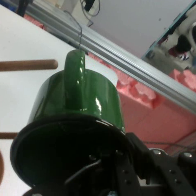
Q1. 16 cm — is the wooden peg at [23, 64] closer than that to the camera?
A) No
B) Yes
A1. A

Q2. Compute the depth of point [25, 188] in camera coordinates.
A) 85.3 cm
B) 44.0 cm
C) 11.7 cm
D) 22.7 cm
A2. B

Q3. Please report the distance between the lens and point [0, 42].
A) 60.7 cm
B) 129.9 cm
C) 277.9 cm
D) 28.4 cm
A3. A

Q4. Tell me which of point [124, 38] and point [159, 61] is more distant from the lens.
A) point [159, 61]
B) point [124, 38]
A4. A

